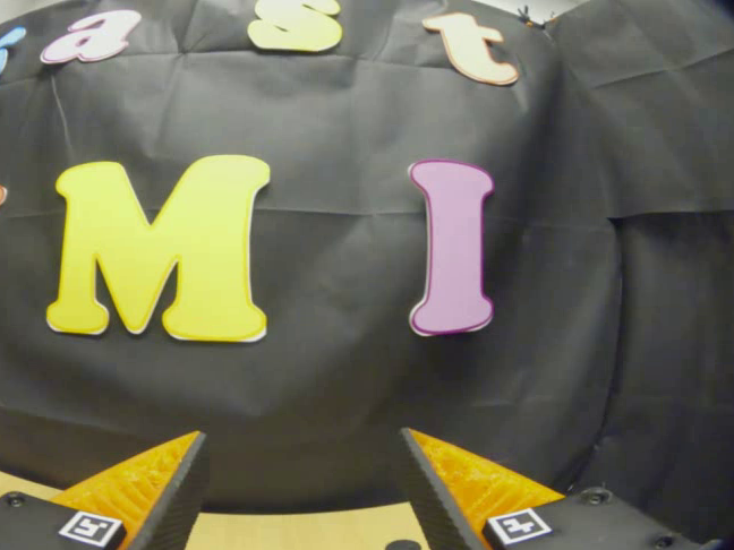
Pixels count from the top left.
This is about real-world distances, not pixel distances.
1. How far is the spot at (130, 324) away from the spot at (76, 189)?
I get 0.316 m.
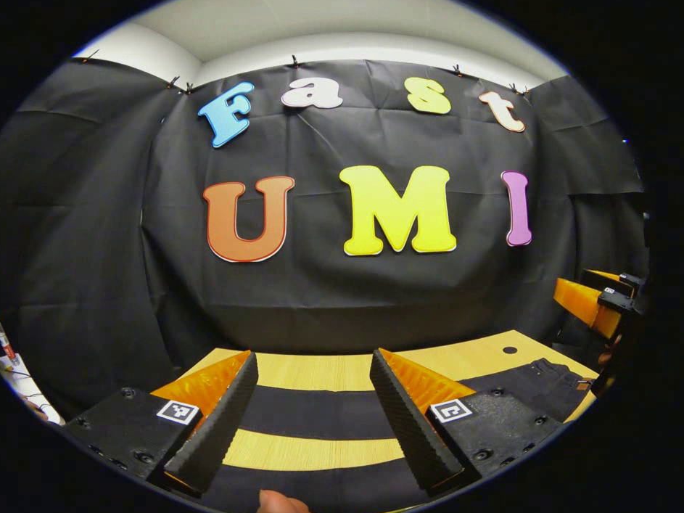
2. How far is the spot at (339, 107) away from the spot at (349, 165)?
I get 0.290 m.
